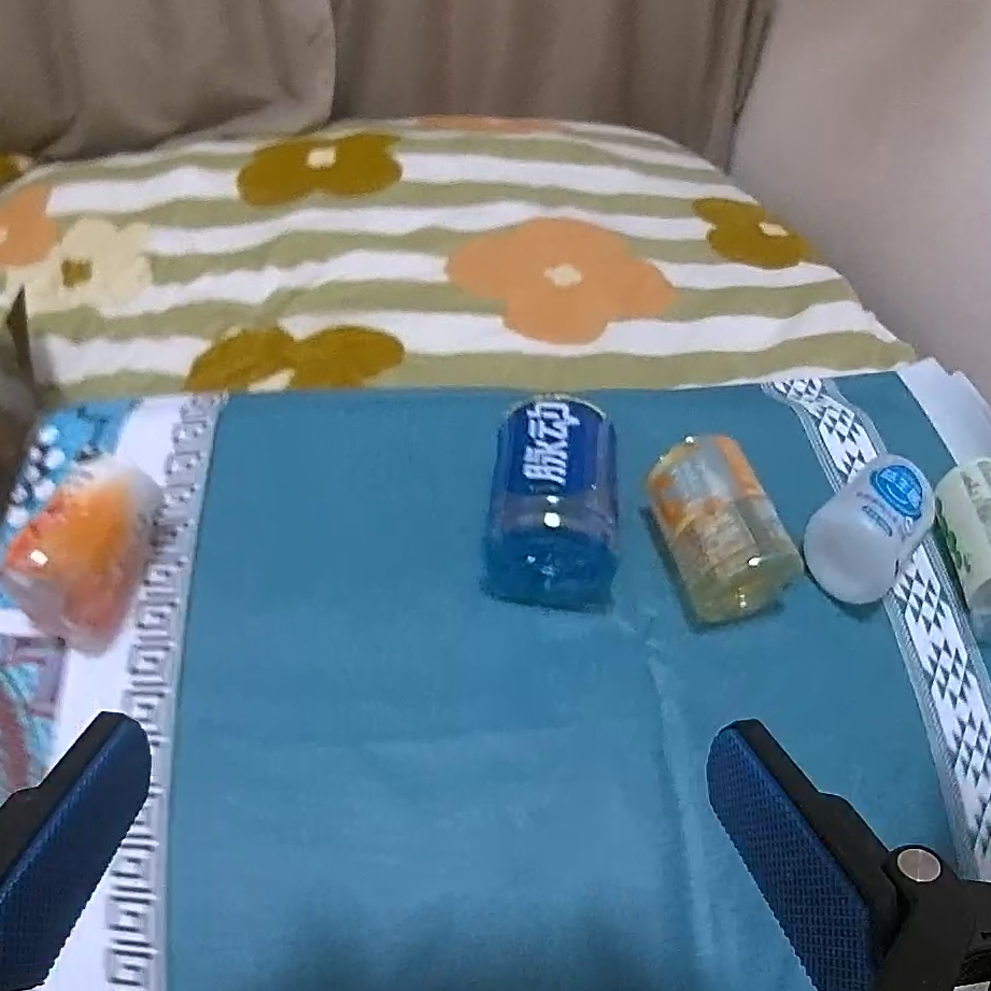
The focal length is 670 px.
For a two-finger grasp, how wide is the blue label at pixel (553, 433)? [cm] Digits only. 4.4
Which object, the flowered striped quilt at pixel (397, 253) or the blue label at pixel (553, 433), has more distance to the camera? flowered striped quilt
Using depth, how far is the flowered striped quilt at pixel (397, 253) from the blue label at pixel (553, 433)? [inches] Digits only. 23.6
